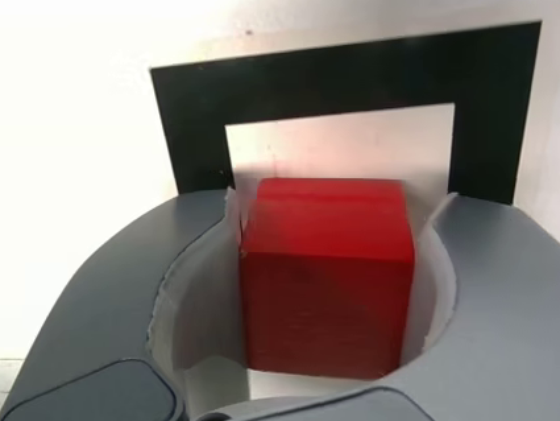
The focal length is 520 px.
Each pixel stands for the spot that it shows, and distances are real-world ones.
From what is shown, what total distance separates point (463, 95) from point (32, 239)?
141 mm

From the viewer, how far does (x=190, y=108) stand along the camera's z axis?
0.471 feet

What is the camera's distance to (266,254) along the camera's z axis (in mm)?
120

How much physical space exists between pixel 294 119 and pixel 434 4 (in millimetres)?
43

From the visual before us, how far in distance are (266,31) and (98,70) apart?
0.155ft

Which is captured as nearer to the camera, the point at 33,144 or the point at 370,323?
the point at 370,323

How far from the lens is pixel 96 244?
16.9 centimetres

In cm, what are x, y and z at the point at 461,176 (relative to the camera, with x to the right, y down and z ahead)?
(5.1, -0.9, 15.0)

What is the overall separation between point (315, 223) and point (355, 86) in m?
0.038

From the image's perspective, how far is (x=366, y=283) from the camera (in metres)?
0.119

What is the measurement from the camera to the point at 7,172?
0.513 ft

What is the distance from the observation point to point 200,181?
155 mm

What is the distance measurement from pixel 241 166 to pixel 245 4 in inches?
1.73

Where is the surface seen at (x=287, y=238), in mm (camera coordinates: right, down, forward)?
(2, 7, 124)

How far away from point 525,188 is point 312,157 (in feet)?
0.196

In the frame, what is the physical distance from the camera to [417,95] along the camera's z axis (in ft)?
0.456

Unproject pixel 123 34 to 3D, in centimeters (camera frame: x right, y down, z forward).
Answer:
(-4.1, -4.6, 13.4)

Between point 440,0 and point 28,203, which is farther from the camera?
point 28,203

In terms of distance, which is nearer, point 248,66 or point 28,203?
point 248,66

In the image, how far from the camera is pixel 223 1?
0.129m

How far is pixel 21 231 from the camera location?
6.60 inches
